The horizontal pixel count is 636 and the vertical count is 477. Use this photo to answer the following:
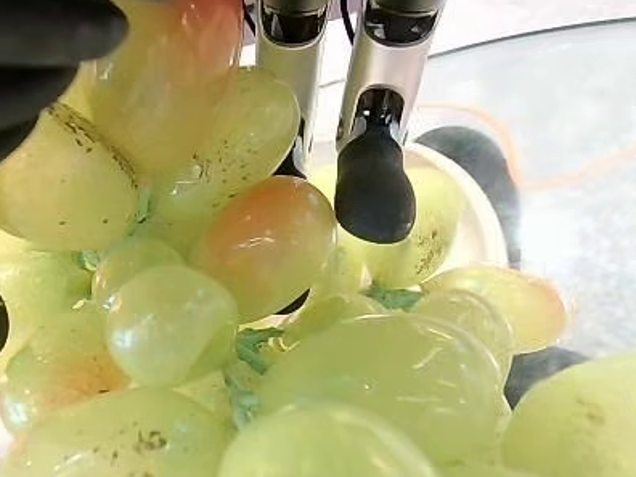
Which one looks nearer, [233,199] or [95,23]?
[95,23]

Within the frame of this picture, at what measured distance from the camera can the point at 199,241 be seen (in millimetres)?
97

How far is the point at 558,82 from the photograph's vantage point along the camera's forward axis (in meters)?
0.34

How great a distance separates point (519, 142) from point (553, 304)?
213 millimetres

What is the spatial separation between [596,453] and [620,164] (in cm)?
24.9

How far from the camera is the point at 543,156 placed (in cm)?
31.7

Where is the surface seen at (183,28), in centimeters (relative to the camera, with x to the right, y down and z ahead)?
(-2.1, -3.2, 7.8)

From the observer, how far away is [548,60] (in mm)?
352

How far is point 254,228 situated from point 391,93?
0.06 m

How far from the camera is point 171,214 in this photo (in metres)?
0.10

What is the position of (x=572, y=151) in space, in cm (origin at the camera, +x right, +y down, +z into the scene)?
(13.8, -4.7, 30.9)

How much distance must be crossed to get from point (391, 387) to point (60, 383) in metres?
0.06

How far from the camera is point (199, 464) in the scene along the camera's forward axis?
0.249ft

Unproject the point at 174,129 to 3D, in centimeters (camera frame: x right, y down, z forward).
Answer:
(-2.5, -1.9, 8.6)

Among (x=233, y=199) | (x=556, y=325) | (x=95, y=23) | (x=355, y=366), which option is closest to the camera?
(x=95, y=23)

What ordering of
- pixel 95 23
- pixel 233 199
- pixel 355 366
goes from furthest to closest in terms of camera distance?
pixel 233 199, pixel 355 366, pixel 95 23

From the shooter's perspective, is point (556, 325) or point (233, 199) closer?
point (233, 199)

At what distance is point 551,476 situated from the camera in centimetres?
7.8

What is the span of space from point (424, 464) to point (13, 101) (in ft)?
0.22

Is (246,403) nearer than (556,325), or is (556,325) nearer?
(246,403)

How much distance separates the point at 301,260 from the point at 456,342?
1.34 inches

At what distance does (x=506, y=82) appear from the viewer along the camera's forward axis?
0.36 meters

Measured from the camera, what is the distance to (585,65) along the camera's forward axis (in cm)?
33.8
